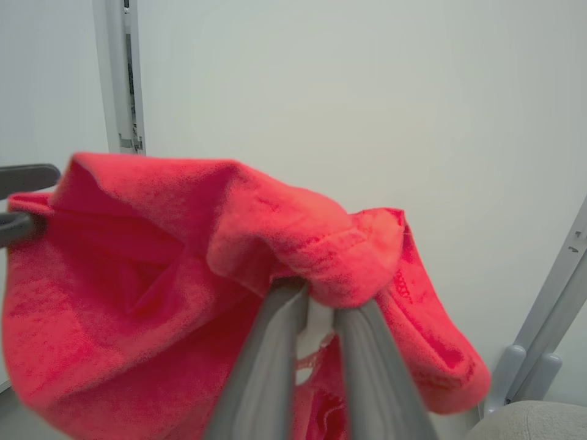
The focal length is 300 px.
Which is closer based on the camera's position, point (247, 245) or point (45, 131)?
point (247, 245)

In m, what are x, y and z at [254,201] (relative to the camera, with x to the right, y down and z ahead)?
(-0.011, -0.005, 0.085)

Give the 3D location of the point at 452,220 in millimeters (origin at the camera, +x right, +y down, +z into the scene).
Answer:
(307, 2, 564)

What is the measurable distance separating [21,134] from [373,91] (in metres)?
0.617

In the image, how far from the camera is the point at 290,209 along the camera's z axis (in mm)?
83

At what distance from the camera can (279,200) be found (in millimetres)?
84

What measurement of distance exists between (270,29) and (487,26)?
0.376m

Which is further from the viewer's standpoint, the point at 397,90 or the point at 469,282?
the point at 469,282

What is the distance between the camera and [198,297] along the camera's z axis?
0.096 metres

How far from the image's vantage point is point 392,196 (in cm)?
59.1

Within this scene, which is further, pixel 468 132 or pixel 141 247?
pixel 468 132

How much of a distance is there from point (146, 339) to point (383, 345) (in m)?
0.077

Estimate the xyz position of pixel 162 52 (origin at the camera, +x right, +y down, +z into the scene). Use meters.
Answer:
(-0.291, -0.375, 0.673)

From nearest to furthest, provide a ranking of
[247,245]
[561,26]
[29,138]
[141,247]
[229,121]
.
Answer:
1. [247,245]
2. [141,247]
3. [561,26]
4. [29,138]
5. [229,121]

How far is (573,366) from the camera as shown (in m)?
0.556

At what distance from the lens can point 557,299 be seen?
53.7cm

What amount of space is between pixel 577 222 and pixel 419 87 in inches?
14.27

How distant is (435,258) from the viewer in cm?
59.7

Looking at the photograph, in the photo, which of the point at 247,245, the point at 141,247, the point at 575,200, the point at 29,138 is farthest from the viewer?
the point at 29,138

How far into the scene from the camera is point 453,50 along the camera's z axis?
18.79 inches

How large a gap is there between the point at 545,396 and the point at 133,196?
856mm

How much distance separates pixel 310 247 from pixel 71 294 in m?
0.095

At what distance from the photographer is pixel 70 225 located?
0.380 feet
